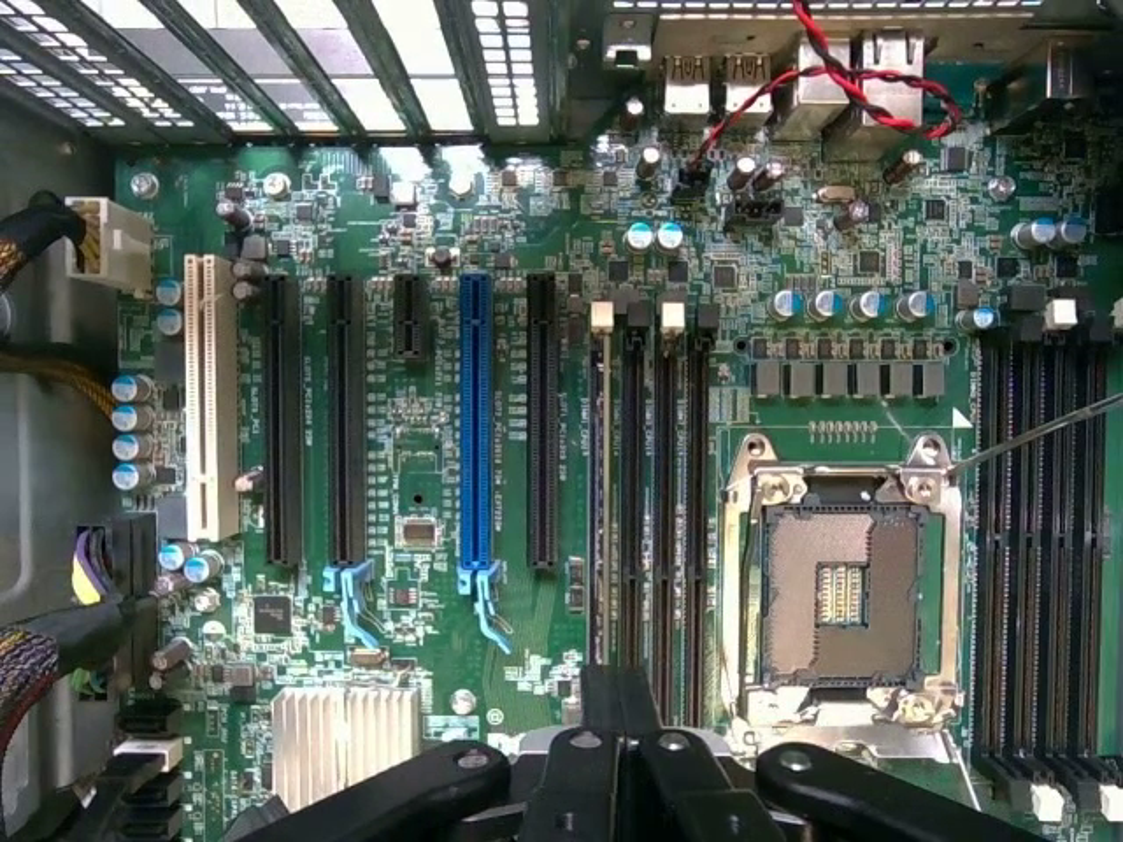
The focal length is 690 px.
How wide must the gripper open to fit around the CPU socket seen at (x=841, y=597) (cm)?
The CPU socket seen at (x=841, y=597): about 7.8 centimetres.
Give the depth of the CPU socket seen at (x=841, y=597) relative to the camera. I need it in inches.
The CPU socket seen at (x=841, y=597) sits about 8.7 inches away.
